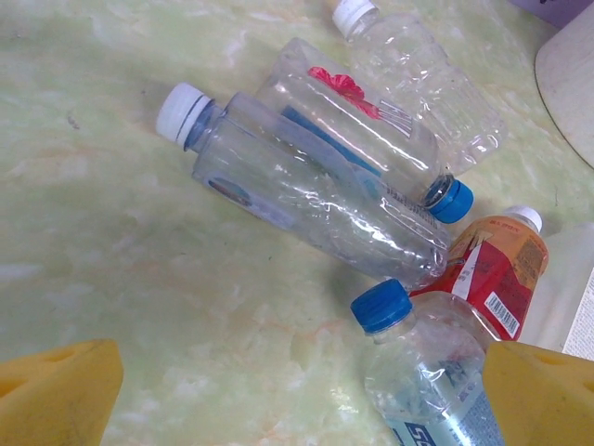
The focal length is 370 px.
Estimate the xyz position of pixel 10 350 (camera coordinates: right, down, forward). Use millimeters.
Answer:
(-125, 56, 158)

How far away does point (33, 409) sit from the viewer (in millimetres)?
64

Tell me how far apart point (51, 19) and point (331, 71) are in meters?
0.173

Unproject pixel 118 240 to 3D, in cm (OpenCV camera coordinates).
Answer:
(-9.4, 0.9, 19.1)

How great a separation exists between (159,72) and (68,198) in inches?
3.99

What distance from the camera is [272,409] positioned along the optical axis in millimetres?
192

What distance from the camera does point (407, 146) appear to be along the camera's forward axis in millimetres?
223

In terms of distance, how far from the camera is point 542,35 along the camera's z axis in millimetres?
499

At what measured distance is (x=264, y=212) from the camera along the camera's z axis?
19.7 cm

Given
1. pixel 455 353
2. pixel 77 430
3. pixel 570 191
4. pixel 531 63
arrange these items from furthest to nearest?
1. pixel 531 63
2. pixel 570 191
3. pixel 455 353
4. pixel 77 430

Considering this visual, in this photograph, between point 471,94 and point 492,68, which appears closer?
point 471,94

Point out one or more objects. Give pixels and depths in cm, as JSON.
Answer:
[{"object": "orange-red bottle", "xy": [492, 269], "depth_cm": 21.6}, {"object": "white-capped bottle", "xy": [278, 177], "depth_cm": 18.6}]

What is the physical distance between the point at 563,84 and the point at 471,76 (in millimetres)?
120

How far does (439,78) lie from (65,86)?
0.243m

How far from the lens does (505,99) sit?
1.312 ft

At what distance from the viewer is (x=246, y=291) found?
0.209 meters

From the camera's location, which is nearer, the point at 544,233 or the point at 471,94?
the point at 471,94

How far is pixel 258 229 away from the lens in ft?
0.741
